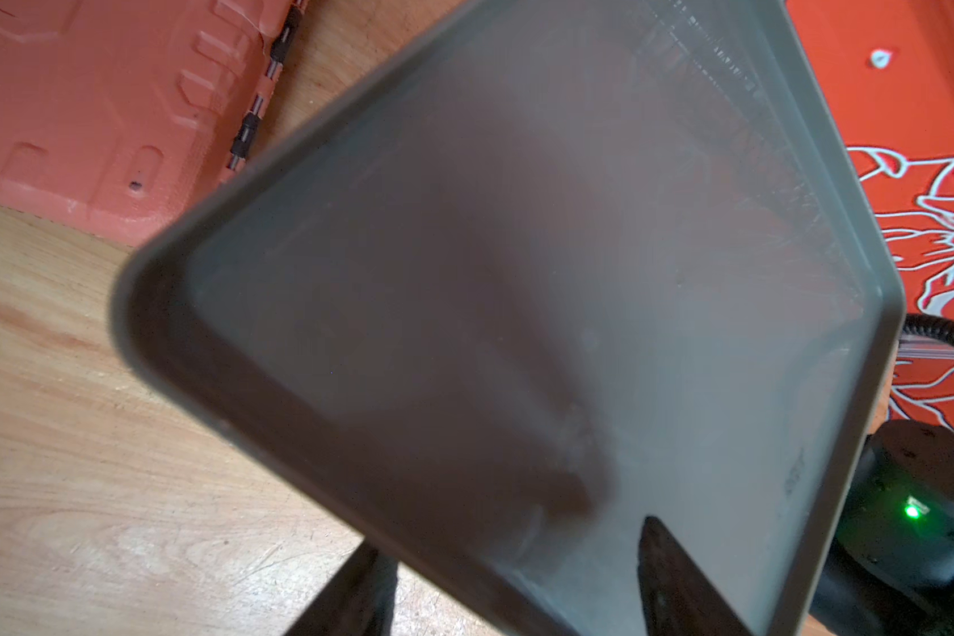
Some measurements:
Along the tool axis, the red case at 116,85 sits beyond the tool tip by 13.3 cm.
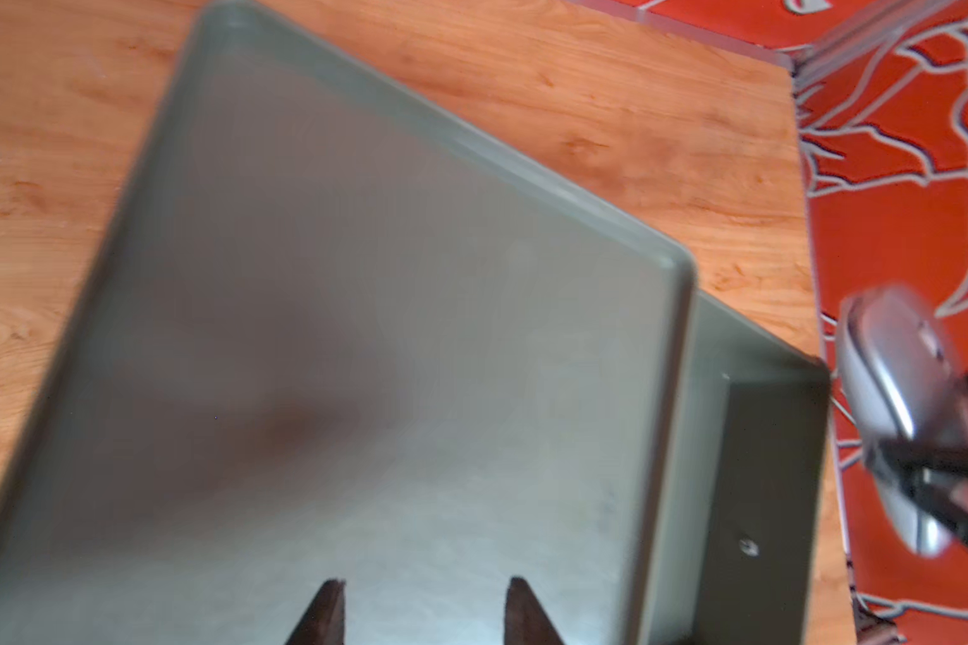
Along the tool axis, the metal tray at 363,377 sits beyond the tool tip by 5.6 cm.
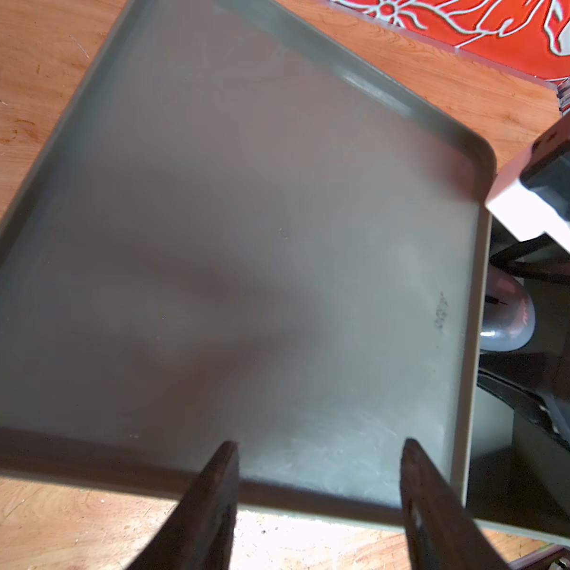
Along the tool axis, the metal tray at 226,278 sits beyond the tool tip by 5.4 cm.
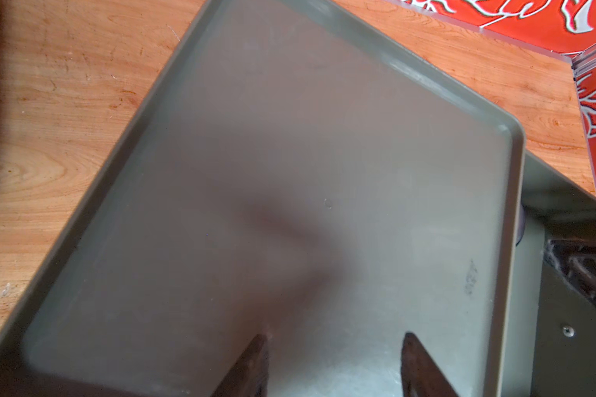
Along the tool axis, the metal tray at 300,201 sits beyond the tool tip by 5.0 cm.
